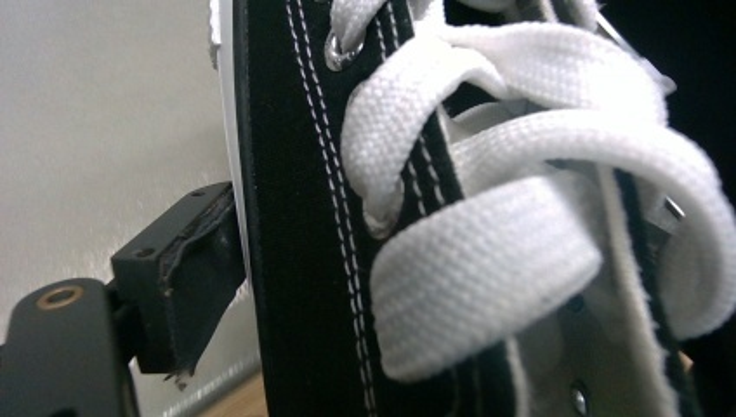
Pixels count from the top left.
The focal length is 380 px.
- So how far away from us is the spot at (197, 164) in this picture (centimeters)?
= 35.2
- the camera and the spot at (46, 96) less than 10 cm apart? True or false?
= False
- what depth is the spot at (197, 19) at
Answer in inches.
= 16.3
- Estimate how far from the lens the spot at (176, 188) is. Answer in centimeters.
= 33.8
